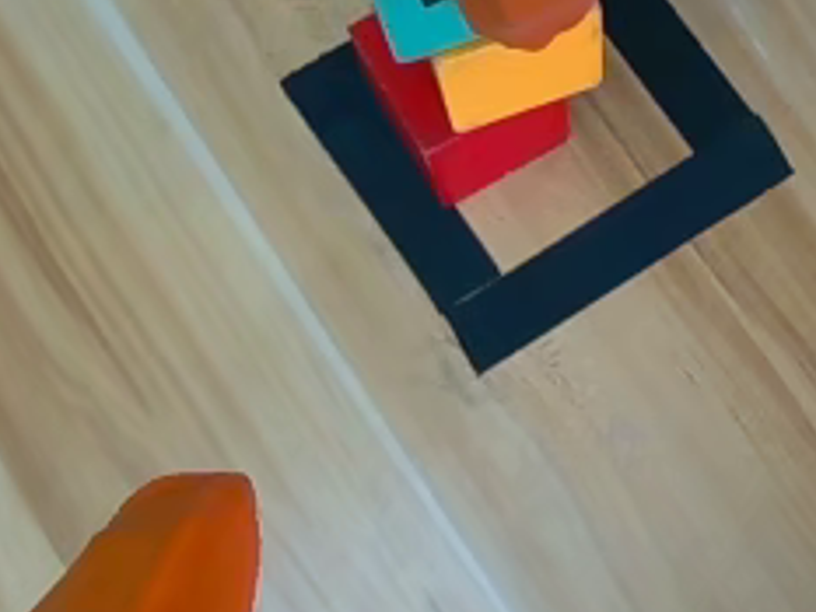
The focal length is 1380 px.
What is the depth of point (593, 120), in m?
0.378
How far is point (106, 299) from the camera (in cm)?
37.3
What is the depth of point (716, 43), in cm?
38.1
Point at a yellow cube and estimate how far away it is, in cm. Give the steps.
Location: (485, 78)
Edges: (442, 97), (603, 48)
Span in pixels = √((603 − 442)² + (97 − 48)²) = 168 px
Actual span ≈ 3.8 cm
Depth = focal length × actual span / span in pixels = 1380 × 3.8 / 168 = 31.2 cm
